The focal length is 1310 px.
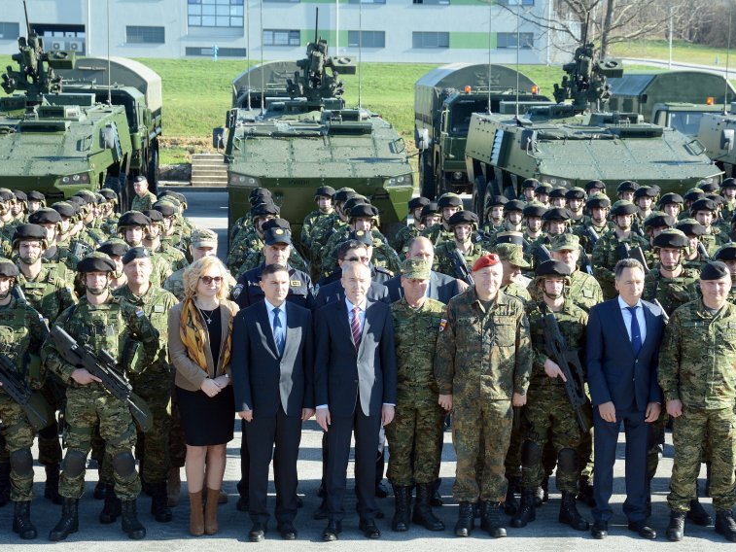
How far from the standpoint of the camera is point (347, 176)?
15.7 m

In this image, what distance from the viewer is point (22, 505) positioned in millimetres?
7263

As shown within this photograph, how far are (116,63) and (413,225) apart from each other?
15.0 metres

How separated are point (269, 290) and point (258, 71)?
69.6ft

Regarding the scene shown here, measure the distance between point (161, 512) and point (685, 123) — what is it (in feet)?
58.8

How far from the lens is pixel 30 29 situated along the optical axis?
20.8m

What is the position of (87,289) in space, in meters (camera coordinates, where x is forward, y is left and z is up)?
(7.32, 1.56, -0.07)

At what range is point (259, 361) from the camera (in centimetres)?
717

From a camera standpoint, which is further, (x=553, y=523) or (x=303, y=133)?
(x=303, y=133)

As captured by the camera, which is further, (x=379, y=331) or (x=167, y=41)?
(x=167, y=41)

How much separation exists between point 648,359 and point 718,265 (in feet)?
2.13

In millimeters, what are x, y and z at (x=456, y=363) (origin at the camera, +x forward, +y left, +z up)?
(7278, -491, -489)

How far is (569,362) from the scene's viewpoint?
24.1 feet

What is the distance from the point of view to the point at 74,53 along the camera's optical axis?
71.1ft

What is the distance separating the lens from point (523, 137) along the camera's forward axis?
1674 cm

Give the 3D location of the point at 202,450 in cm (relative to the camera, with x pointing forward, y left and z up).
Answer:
(727, 92, -97)

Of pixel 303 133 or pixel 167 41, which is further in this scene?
pixel 167 41

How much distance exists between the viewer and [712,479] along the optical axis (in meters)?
7.35

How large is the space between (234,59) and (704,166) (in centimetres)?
3512

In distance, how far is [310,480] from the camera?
844 centimetres

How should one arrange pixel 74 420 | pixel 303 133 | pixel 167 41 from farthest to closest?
pixel 167 41, pixel 303 133, pixel 74 420

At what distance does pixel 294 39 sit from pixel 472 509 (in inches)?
1731

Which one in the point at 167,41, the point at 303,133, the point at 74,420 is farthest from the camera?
the point at 167,41
